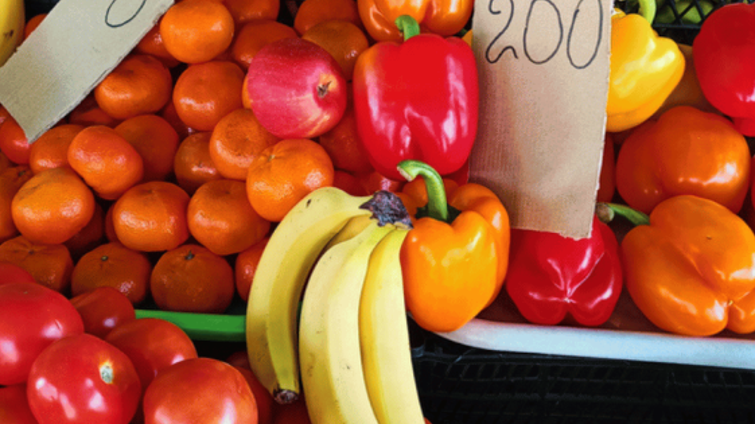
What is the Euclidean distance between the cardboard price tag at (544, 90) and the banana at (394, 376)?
about 0.205 meters
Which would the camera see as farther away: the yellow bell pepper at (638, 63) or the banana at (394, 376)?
the yellow bell pepper
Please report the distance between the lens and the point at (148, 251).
about 0.632 meters
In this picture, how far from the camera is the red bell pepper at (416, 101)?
about 0.557 meters
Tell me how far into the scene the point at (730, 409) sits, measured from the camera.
about 0.562 meters
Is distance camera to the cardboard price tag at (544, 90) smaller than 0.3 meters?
no
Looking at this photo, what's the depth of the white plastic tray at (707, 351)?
about 0.524 meters
